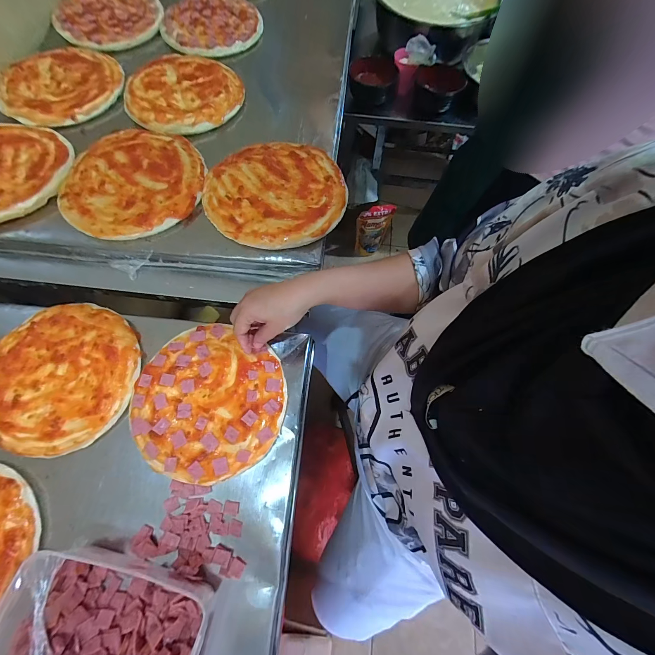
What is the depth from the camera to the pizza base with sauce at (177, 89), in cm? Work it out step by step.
Opposite edges: (124, 88), (243, 102)
Actual size parallel to the image plane ≈ 20.6 cm
Apparent size = √((243 - 124)² + (102 - 88)²) = 120 px
Focal length ≈ 300 px
Distance from the camera = focal length · actual size / apparent size = 300 · 20.6 / 120 = 51.5 cm
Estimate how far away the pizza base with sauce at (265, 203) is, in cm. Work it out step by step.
Opposite edges: (201, 197), (347, 197)
Actual size parallel to the image plane ≈ 21.2 cm
Apparent size = 347 - 201 = 146 px
Distance from the camera = focal length · actual size / apparent size = 300 · 21.2 / 146 = 43.6 cm
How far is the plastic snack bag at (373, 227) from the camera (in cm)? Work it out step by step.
Opposite edges: (380, 204), (361, 256)
Actual size parallel to the image plane ≈ 23.1 cm
Apparent size = √((380 - 361)² + (256 - 204)²) = 55 px
Distance from the camera = focal length · actual size / apparent size = 300 · 23.1 / 55 = 126.0 cm
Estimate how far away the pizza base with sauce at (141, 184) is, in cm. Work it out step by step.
Opposite edges: (62, 184), (204, 184)
Actual size parallel to the image plane ≈ 20.6 cm
Apparent size = 204 - 62 = 142 px
Distance from the camera = focal length · actual size / apparent size = 300 · 20.6 / 142 = 43.5 cm
